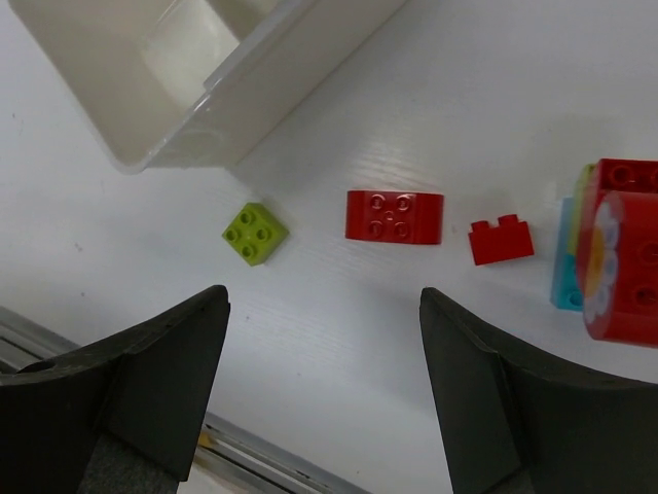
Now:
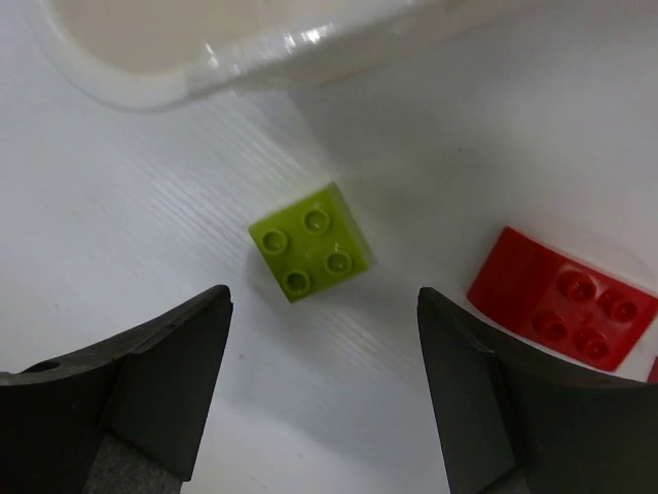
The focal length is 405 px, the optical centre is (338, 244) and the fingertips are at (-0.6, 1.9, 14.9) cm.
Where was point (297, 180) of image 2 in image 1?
[237, 206]
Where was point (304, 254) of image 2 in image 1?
[246, 237]
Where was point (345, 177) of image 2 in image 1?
[263, 199]
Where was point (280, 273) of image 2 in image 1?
[238, 249]
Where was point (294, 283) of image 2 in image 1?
[246, 252]
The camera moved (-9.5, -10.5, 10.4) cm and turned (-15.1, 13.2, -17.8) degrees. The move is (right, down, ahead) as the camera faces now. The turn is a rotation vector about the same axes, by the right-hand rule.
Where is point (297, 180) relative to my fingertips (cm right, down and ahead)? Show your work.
Match in image 1: (237, 206)
Lens distortion: small
Without the rotation = (237, 206) rotated by (15.1, -13.2, 17.8) degrees = (157, 34)
Parallax in y = 34 − 180 = -146 px
Pixels from centre = 34 − 244 = -210 px
Depth = (focal length × move down − pixels from centre × move ahead) ÷ parallax = (405 × (-10.5) − (-210) × 10.4) ÷ (-146) = (-4252.5 − (-2184)) ÷ (-146) = -2068.5 ÷ (-146) = 14.2 cm
Right of the camera = (x − centre x) × depth ÷ focal length = (297 − 338) × 14.2 ÷ 405 = -1.4 cm
Down from the camera = (y − centre y) × depth ÷ focal length = (180 − 244) × 14.2 ÷ 405 = -2.2 cm
Offset = (right, down, depth) − fingertips = (-1.4, -2.2, 14.2) − (-0.6, 1.9, 14.9) = (-0.8, -4.1, -0.7) cm
Is that point where the fingertips would close? no
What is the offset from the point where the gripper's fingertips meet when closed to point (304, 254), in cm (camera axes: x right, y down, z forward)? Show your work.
Match in image 1: (246, 237)
Lens distortion: small
Without the rotation = (246, 237) rotated by (15.1, -13.2, 17.8) degrees = (159, 75)
Parallax in y = 75 − 254 = -179 px
Pixels from centre = 75 − 244 = -169 px
Depth = (focal length × move down − pixels from centre × move ahead) ÷ parallax = (405 × (-10.5) − (-169) × 10.4) ÷ (-179) = (-4252.5 − (-1757.6)) ÷ (-179) = -2494.9 ÷ (-179) = 13.9 cm
Right of the camera = (x − centre x) × depth ÷ focal length = (304 − 338) × 13.9 ÷ 405 = -1.2 cm
Down from the camera = (y − centre y) × depth ÷ focal length = (254 − 244) × 13.9 ÷ 405 = 0.3 cm
Offset = (right, down, depth) − fingertips = (-1.2, 0.3, 13.9) − (-0.6, 1.9, 14.9) = (-0.6, -1.6, -1.0) cm
Is that point where the fingertips would close? maybe
